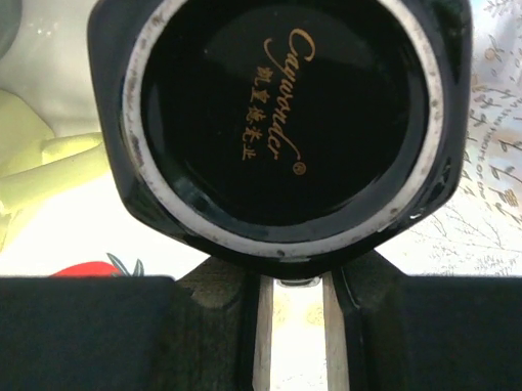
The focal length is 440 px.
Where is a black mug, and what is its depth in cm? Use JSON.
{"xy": [280, 28], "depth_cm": 7.3}
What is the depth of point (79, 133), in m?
0.254
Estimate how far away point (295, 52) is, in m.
0.075
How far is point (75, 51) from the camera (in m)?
0.243
